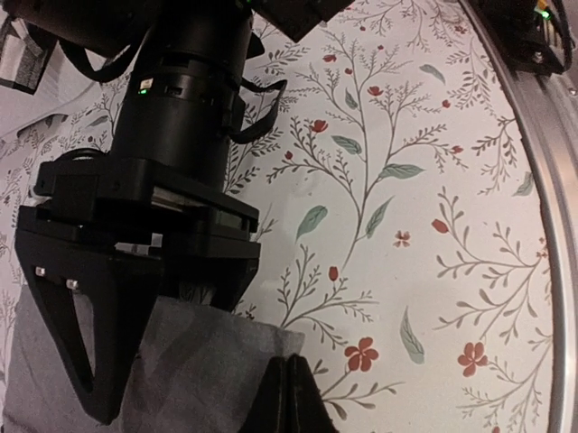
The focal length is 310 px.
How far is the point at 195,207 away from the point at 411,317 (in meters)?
0.12

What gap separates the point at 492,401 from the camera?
12.0 centimetres

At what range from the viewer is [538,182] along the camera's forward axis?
0.17 meters

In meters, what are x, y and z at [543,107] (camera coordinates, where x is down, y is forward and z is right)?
(-0.089, 0.189, 0.219)

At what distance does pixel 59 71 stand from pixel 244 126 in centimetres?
21.4

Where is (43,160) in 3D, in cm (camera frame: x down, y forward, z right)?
(-6.0, 27.2, -27.6)

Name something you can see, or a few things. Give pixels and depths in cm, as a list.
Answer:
- grey cloth garment (199, 380): 13.0 cm

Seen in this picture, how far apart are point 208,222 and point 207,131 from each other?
3.7 cm

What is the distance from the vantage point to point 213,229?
0.12 meters

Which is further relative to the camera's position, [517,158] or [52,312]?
[517,158]

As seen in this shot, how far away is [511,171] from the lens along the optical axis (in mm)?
173

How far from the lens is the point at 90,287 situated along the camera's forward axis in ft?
0.25

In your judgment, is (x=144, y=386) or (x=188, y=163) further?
(x=144, y=386)

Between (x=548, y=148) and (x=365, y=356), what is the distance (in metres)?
0.20

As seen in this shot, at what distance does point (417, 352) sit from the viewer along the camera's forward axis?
14.2 cm

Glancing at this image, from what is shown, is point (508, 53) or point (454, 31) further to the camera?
point (454, 31)

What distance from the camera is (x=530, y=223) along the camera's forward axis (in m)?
0.16

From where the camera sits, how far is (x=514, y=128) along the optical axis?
0.19 metres
